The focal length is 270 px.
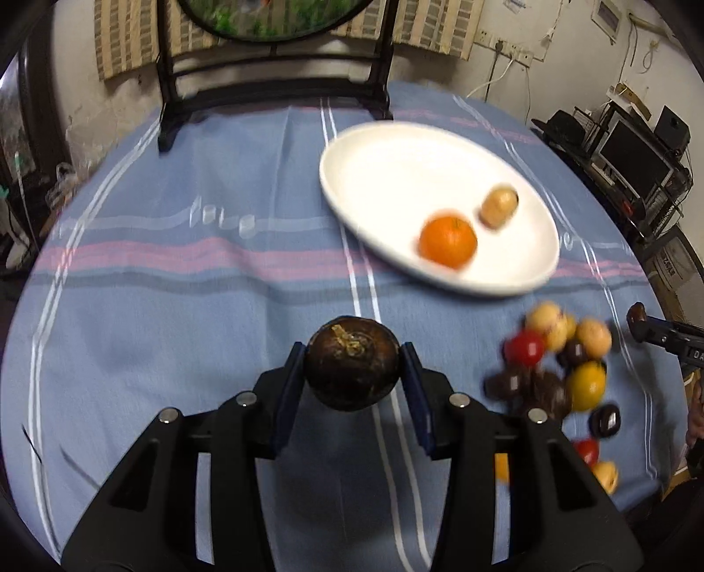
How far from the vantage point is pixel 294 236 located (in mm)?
217

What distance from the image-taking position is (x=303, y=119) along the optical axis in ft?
1.156

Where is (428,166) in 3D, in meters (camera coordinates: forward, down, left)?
(0.298, -0.136, -0.093)

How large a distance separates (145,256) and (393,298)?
0.208 metres

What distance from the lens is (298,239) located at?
0.217 metres

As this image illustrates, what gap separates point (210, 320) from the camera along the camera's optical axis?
0.161 meters

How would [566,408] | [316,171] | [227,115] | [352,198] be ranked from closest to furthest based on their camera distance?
1. [566,408]
2. [352,198]
3. [316,171]
4. [227,115]

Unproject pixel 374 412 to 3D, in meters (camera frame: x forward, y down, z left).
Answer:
(0.149, 0.080, -0.014)

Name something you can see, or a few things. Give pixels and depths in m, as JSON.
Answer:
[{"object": "small tan fruit", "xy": [498, 207], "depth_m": 0.222}, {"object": "white oval plate", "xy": [396, 167], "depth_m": 0.285}, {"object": "dark brown fruit", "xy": [352, 368], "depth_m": 0.100}, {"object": "round counter", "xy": [176, 308], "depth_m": 0.161}]

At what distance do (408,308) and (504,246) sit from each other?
0.131 meters

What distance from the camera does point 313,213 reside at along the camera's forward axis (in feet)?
0.773

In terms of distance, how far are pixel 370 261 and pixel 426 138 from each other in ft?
0.700

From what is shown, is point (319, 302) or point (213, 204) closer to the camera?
point (319, 302)

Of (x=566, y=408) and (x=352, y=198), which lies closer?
(x=566, y=408)

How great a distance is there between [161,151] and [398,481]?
0.443m

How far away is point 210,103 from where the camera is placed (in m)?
0.319

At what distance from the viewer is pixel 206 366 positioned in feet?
0.470

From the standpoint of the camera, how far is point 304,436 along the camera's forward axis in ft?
0.436
